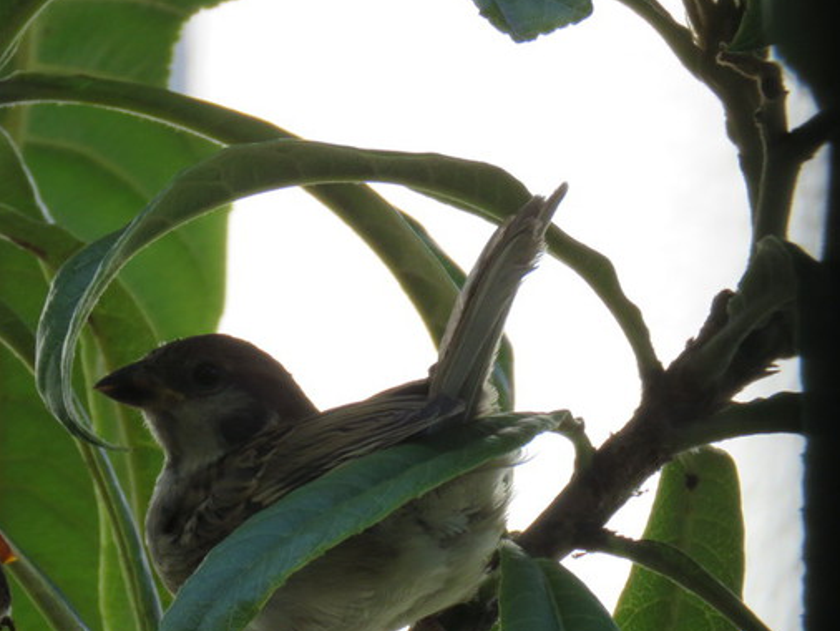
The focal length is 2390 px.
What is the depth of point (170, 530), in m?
0.474
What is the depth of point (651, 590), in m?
0.368
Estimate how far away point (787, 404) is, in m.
0.308
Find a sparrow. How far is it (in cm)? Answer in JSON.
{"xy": [297, 440], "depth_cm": 42.0}
